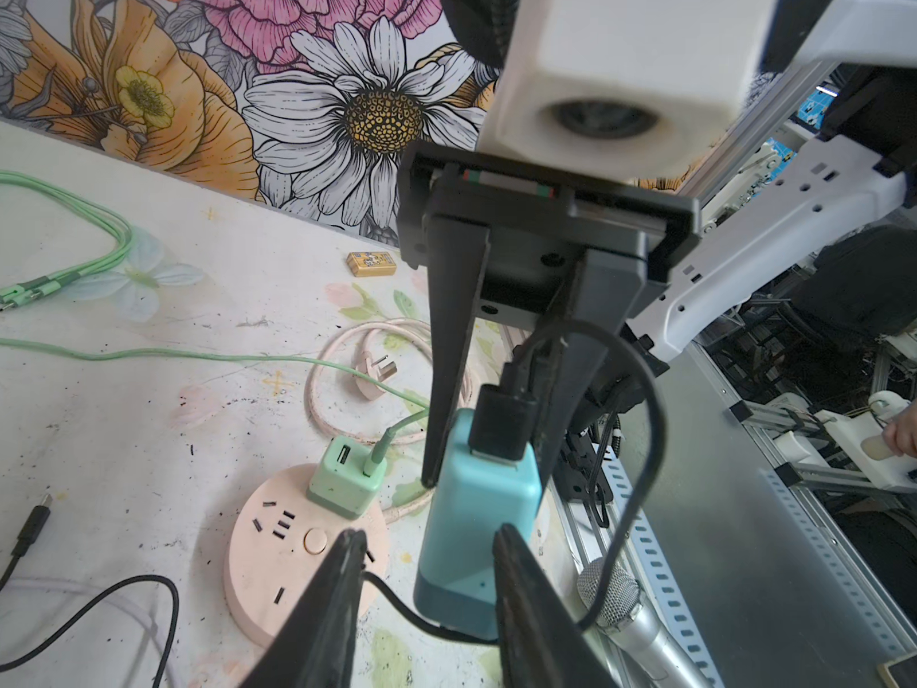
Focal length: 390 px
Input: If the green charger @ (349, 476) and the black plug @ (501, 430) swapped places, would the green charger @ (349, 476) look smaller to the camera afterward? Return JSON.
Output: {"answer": "no"}
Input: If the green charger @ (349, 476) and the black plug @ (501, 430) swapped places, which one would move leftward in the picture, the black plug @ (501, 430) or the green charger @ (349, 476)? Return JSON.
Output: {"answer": "the black plug"}
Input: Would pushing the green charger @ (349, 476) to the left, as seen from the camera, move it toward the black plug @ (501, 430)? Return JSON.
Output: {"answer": "no"}
